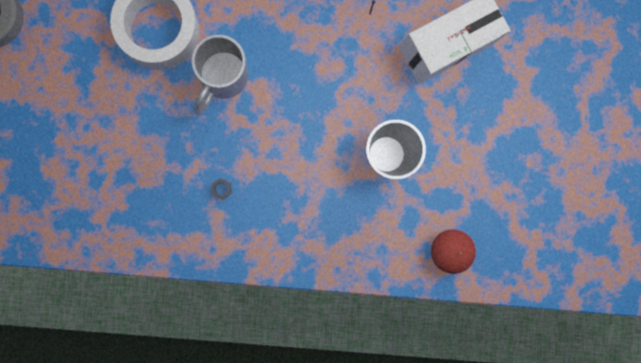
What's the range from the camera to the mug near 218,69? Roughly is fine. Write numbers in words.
ninety-six centimetres
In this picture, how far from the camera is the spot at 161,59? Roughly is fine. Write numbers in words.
ninety-one centimetres
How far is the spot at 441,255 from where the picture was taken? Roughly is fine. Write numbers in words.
ninety-two centimetres
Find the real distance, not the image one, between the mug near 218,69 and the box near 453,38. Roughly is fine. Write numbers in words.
thirty-two centimetres
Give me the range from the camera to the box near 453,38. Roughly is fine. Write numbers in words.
ninety centimetres
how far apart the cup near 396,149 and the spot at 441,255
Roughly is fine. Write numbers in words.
sixteen centimetres
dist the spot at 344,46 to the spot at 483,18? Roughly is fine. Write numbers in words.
nineteen centimetres
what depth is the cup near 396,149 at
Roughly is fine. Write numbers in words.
ninety-seven centimetres
